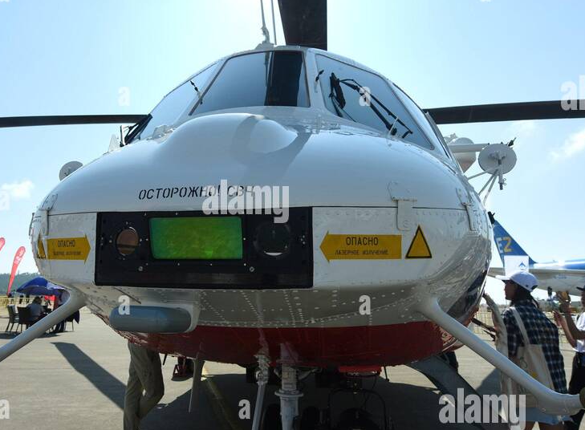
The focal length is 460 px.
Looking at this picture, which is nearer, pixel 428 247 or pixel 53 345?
pixel 428 247

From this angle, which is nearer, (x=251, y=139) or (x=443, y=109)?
(x=251, y=139)

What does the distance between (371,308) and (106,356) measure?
10.5 m

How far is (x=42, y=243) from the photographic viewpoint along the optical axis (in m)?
2.30

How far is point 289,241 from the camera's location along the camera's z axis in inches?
72.8

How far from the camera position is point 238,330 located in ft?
7.40

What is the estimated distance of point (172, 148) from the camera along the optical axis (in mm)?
2110

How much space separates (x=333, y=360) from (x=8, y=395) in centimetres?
593

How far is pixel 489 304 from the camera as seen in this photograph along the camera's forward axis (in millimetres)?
3606

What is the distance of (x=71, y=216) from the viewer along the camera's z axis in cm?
214

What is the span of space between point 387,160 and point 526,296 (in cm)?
261

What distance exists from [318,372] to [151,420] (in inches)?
99.8

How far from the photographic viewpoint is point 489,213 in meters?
4.19

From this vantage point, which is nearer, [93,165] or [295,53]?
[93,165]

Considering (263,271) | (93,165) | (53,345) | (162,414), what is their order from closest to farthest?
(263,271)
(93,165)
(162,414)
(53,345)

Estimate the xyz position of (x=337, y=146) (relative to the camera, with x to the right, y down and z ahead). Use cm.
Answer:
(19, -30, 210)

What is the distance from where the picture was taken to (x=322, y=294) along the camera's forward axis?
191cm

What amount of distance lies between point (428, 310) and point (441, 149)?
1.81m

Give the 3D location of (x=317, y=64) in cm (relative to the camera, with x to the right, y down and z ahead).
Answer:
(16, -109, 345)

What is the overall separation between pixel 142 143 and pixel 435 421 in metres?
5.17

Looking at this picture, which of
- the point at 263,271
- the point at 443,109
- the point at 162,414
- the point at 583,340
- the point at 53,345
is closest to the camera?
the point at 263,271

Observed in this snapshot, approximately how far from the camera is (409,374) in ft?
31.0

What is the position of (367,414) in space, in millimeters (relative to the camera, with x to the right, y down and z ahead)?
(497, 1352, 3104)
